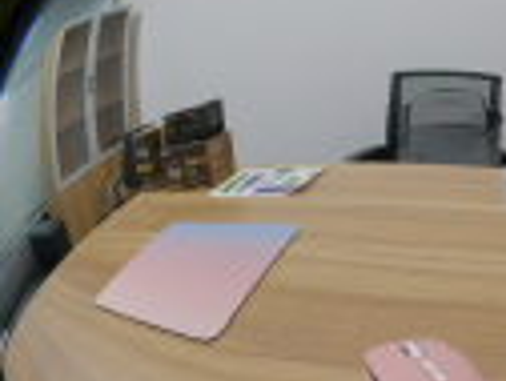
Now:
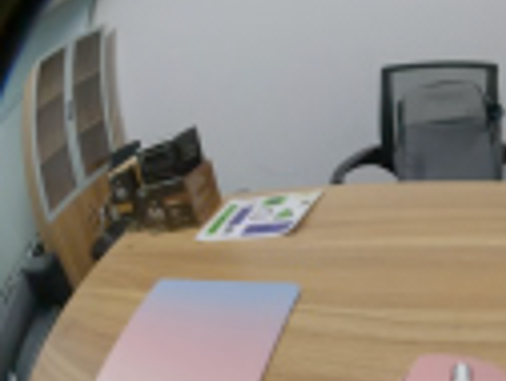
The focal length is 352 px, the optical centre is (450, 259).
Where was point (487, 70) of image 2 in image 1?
[492, 81]
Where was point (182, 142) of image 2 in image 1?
[207, 110]
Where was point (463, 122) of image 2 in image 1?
[466, 127]
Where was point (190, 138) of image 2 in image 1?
[215, 108]
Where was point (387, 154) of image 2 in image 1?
[392, 151]
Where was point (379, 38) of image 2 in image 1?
[393, 45]
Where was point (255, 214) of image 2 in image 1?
[265, 179]
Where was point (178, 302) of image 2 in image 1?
[187, 238]
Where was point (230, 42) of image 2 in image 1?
[252, 37]
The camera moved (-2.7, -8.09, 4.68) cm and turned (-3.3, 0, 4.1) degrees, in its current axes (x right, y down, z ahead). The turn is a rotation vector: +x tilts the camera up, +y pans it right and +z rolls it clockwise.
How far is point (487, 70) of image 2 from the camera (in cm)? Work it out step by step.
Match in image 1: (492, 81)
Lens distortion: too large to triangulate
Depth ≈ 112.6 cm
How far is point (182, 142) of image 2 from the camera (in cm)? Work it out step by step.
Match in image 1: (207, 110)
Lens distortion: too large to triangulate
Depth ≈ 43.7 cm
